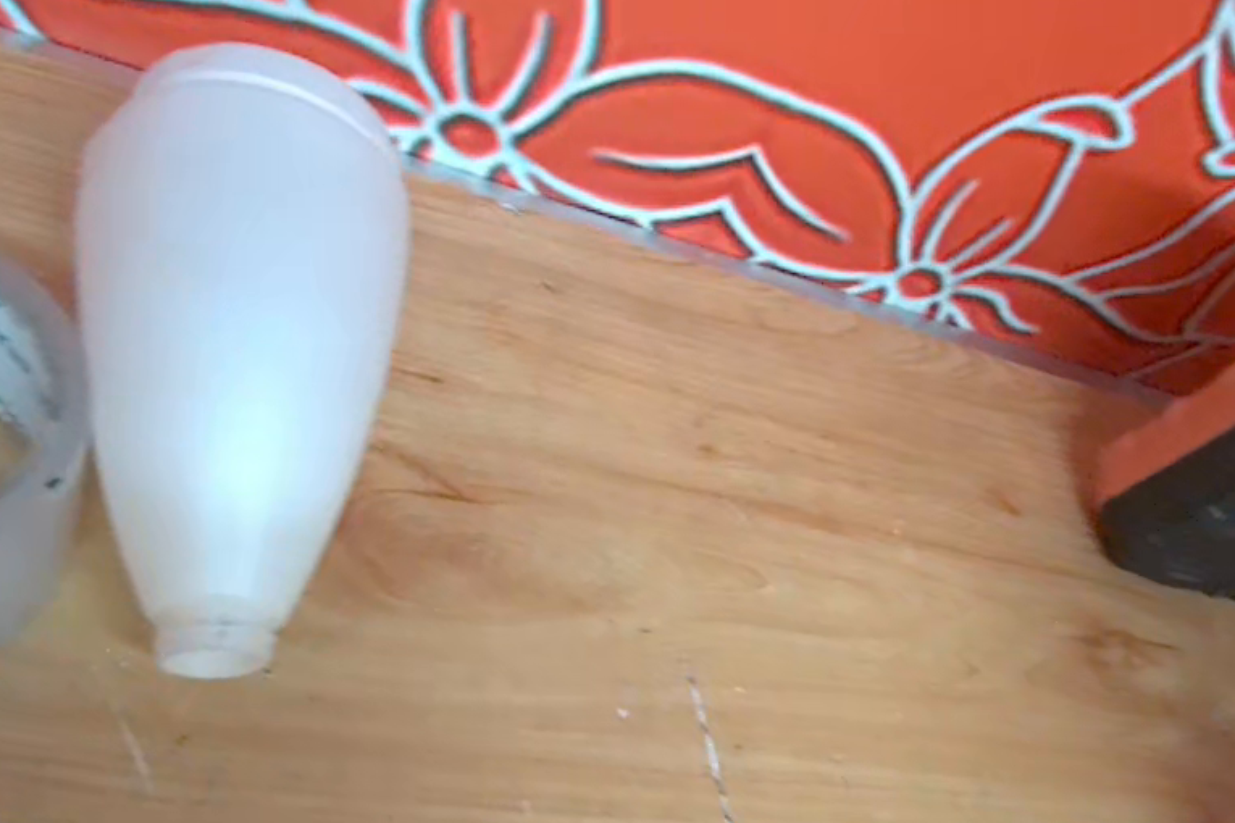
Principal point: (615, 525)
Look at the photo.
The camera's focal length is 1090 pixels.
What would the coordinates of the white bottle be in the camera's reference frame (x forward, y right, z up), in m?
(0.260, -0.096, 0.063)
